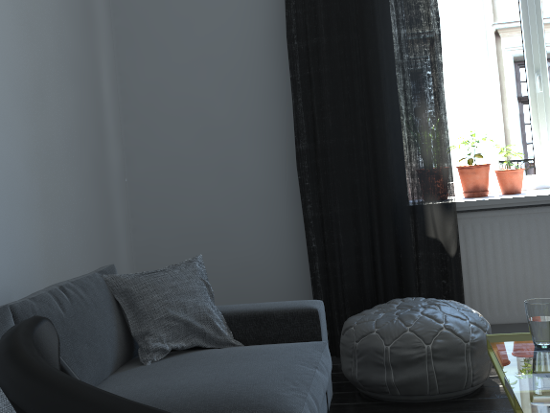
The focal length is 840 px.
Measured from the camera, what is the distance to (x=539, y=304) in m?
2.73

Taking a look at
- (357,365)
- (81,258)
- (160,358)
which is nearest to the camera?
(160,358)

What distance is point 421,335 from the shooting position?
141 inches

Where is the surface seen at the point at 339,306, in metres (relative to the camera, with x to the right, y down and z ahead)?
(0.33, 0.51, 4.41)

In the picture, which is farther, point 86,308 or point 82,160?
point 82,160

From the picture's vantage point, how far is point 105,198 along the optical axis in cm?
438

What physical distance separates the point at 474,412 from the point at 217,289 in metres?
1.70

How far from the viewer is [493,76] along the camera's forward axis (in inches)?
192

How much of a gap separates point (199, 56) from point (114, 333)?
2033 mm

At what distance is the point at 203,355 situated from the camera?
3.10 meters

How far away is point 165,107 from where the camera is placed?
184 inches

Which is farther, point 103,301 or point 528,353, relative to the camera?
point 528,353

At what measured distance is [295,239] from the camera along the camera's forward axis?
4616 millimetres

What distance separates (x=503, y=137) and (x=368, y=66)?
1034 mm

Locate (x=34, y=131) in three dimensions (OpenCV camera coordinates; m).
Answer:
(-1.03, -0.32, 3.56)

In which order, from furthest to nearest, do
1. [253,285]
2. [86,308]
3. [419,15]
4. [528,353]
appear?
1. [528,353]
2. [253,285]
3. [419,15]
4. [86,308]

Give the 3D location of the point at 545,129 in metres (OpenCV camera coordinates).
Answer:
(1.53, -0.44, 4.84)

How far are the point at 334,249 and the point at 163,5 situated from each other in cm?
165

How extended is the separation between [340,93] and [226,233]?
3.26 ft

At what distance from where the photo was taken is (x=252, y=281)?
4.66 metres

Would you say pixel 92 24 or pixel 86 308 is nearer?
pixel 86 308

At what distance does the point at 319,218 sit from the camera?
4459mm

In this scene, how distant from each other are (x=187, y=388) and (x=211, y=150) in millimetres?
2180
